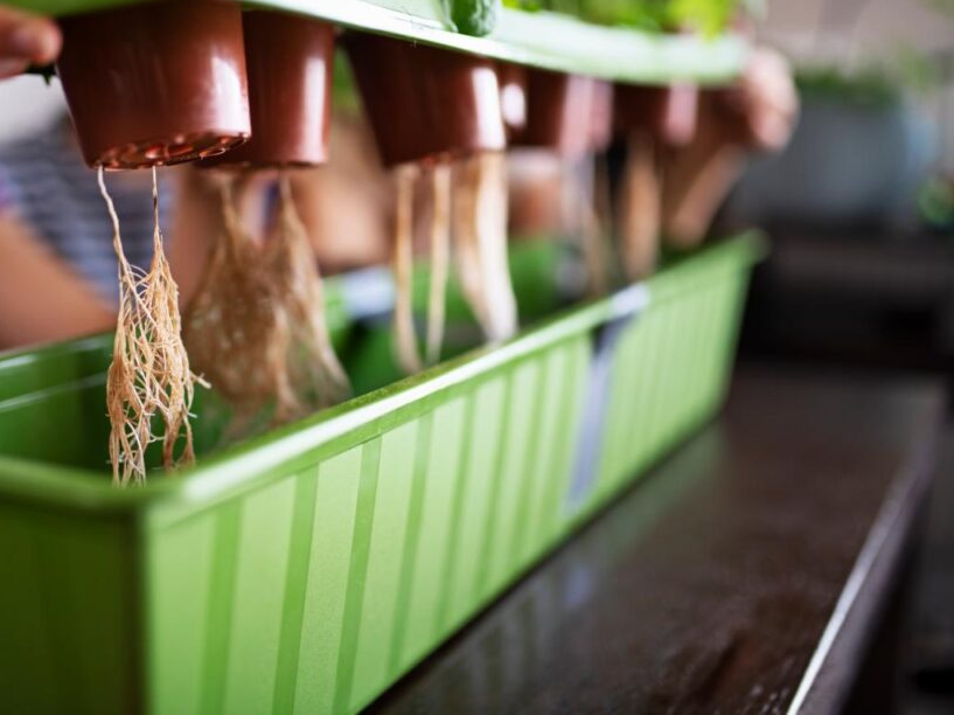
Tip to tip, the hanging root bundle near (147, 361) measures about 11 centimetres.
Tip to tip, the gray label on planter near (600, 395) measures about 11 centimetres.
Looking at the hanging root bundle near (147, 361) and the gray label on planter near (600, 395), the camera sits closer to the hanging root bundle.
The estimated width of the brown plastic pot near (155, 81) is 5 centimetres.
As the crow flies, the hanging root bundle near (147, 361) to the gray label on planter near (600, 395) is 26 centimetres.
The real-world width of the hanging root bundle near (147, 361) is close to 3 centimetres.
